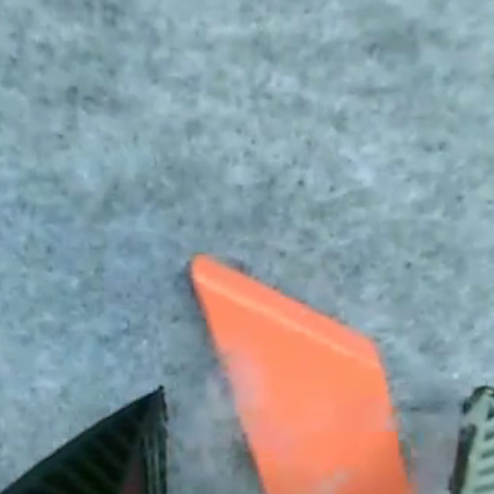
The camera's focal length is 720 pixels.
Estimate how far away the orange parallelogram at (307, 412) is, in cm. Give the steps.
Physical size ~ 2.6 cm
Edge pixels: (245, 434), (387, 385)
Size in pixels = sqrt((387 - 245)**2 + (434 - 385)**2) = 150 px
Distance from the camera = focal length * physical size / size in pixels = 720 * 2.6 / 150 = 12.5 cm
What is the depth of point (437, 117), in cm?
10.8
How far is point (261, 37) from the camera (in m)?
0.10
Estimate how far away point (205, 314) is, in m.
0.12
